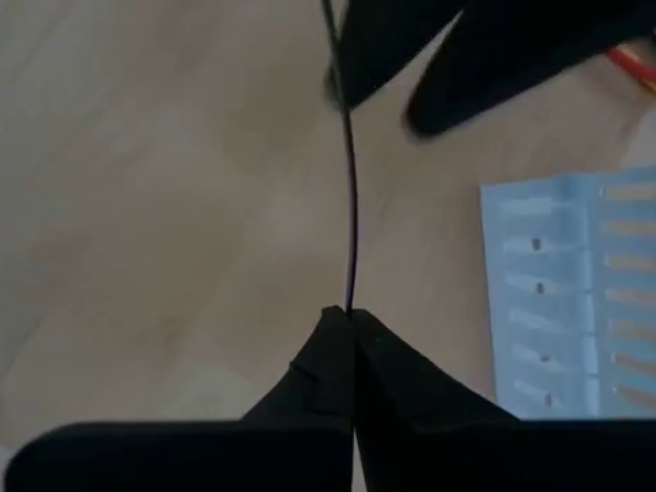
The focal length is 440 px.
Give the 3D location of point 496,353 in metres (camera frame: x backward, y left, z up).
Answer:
(-0.188, -0.071, -0.045)

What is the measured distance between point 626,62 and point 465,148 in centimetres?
8.8

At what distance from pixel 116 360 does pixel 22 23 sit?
0.354ft

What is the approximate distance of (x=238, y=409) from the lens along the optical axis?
0.155m

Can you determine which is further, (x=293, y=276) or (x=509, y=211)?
(x=509, y=211)

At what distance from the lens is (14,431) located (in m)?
0.133

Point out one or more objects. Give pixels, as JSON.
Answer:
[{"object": "thin black strip", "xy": [351, 178]}]

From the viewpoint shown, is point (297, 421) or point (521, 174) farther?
point (521, 174)

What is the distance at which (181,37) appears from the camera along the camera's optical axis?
14.4 centimetres

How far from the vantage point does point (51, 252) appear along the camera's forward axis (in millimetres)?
135

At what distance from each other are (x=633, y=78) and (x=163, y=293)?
22.1 cm

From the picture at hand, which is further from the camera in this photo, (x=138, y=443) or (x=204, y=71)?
(x=204, y=71)

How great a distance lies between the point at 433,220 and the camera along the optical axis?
0.176 metres

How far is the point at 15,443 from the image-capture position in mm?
134

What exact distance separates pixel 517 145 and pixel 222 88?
0.121 meters

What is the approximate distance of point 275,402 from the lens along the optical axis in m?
0.061

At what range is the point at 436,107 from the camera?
0.100m

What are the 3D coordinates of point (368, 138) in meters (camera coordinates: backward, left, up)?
(-0.166, -0.015, 0.040)
